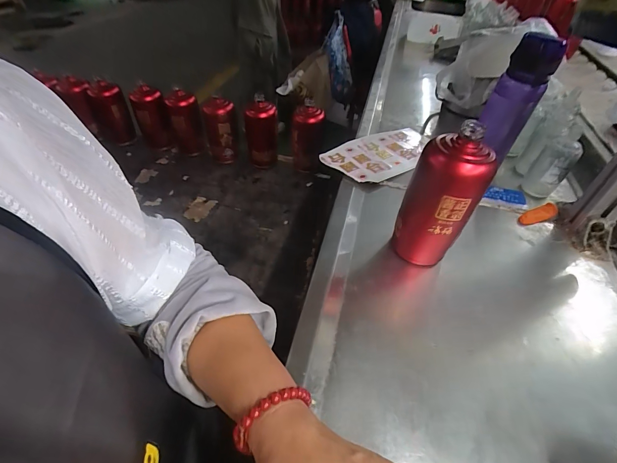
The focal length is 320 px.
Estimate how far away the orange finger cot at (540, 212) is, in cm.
54.4
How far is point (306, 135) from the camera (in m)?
0.813
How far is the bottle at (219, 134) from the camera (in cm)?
86.9
